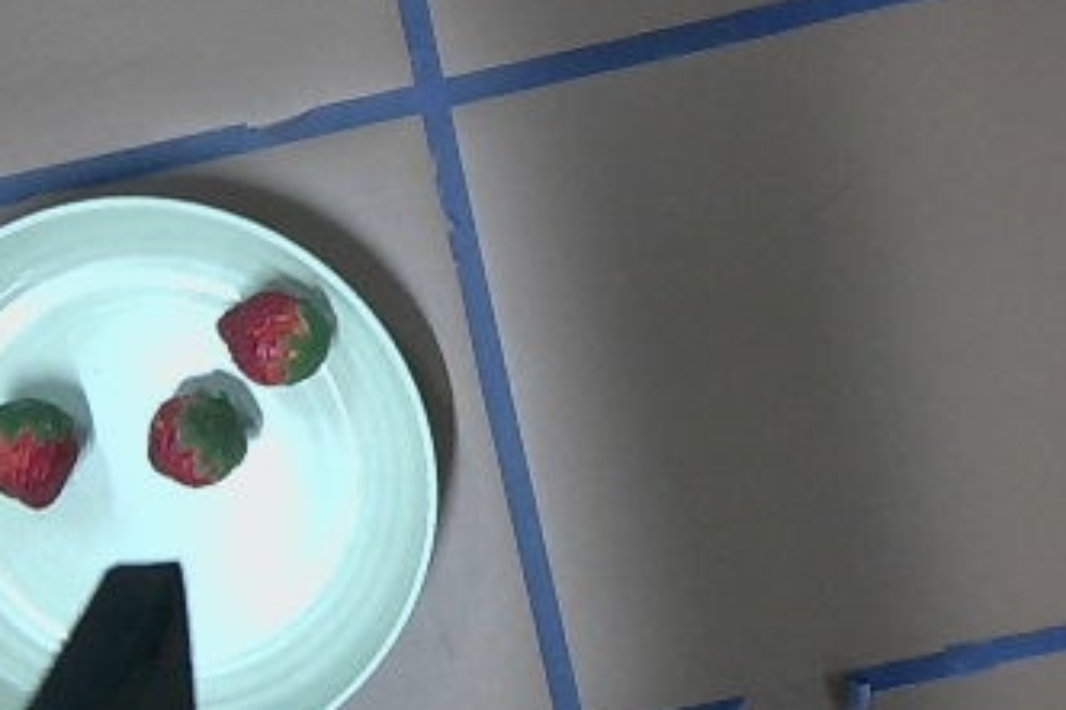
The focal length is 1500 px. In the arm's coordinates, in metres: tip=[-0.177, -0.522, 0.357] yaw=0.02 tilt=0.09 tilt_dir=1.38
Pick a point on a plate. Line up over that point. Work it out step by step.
Plate: pixel (88, 306)
Going straight down, the gripper lands at: (568, 229)
Gap right in the image ≈ -0.163 m
Gap up in the image ≈ -0.024 m
Image right, in the arm's axes = (cos(yaw), sin(yaw)) = (cos(0.02), sin(0.02)) = (1.000, 0.020)
Image up, in the arm's axes = (-sin(yaw), cos(yaw)) = (-0.020, 1.000)
Move = gap right × image right + gap up × image up = -0.163 × (1.000, 0.020) + (-0.024) × (-0.020, 1.000) = (-0.163, -0.027) m
Target = tip + move = (-0.177, -0.522) + (-0.163, -0.027) = (-0.340, -0.549) m
Length of the move = √((-0.163)² + (-0.027)²) = 0.165 m
Lined up before the move (within 0.02 m)? 0.165 ≥ 0.02, so no
